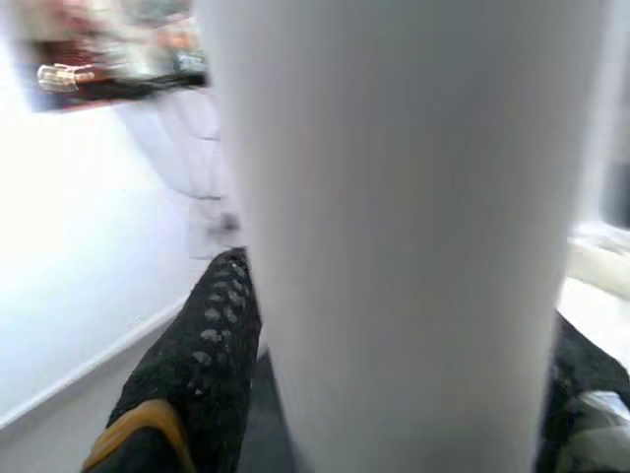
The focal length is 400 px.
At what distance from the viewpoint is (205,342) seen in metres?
0.066

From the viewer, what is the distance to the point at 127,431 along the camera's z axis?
73 mm

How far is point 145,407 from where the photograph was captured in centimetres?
7.6

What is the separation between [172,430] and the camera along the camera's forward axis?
0.074 metres
